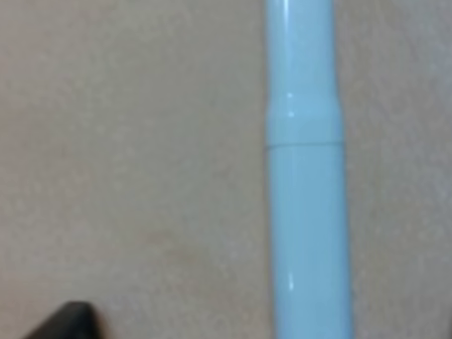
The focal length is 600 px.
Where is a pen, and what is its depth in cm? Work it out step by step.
Location: (307, 196)
Edges: (268, 193), (344, 189)
Size in the image = sqrt((344 - 268)^2 + (193 - 189)^2) = 76 px
Physical size: about 1.5 cm
Depth = focal length * physical size / size in the image = 600 * 1.5 / 76 = 11.8 cm
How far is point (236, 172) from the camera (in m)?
0.121
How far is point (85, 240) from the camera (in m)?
0.118
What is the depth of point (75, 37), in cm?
11.9
